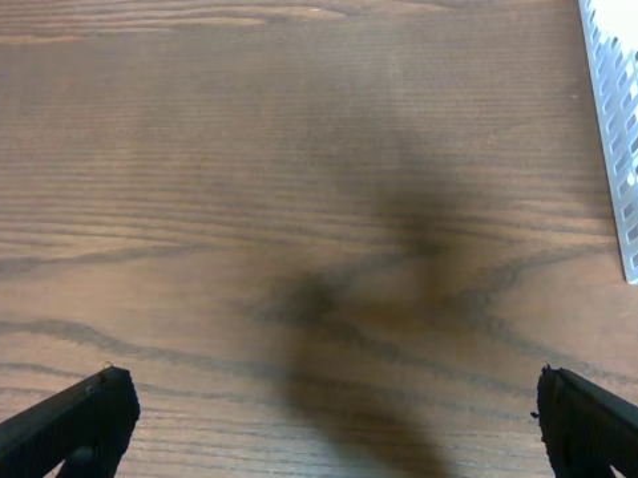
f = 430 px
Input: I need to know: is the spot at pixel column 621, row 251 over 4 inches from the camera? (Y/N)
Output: Y.
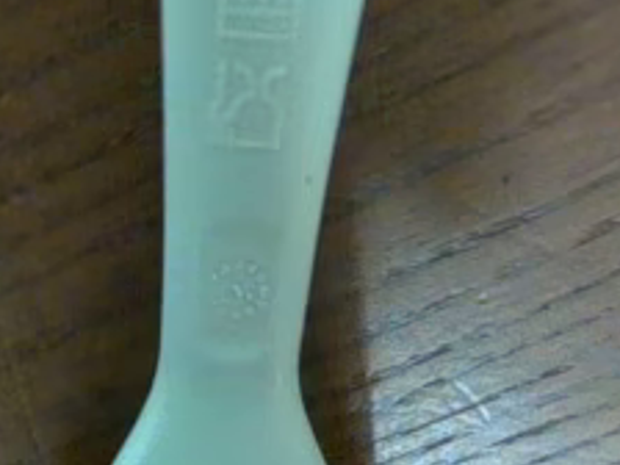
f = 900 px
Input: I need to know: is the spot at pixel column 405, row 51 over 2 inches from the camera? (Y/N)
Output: Y.
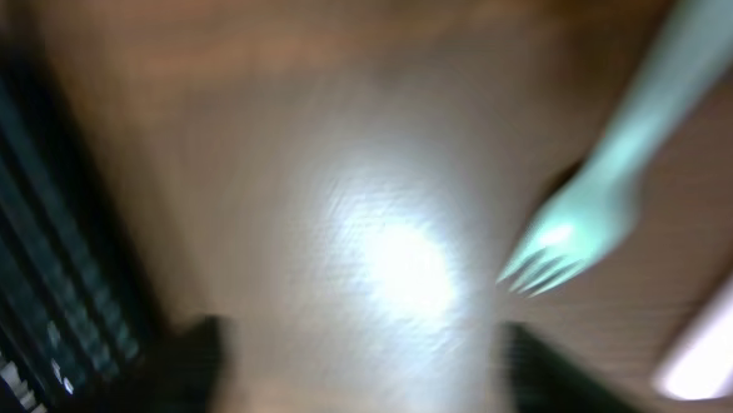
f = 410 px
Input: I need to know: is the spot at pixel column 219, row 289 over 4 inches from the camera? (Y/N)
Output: Y.
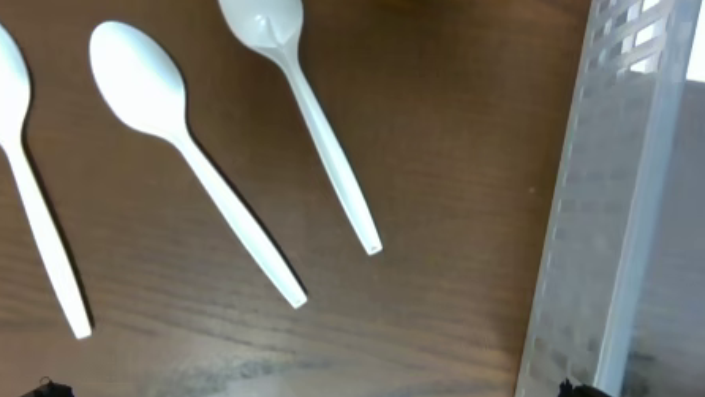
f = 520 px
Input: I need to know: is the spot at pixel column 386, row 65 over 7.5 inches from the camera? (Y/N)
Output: Y.
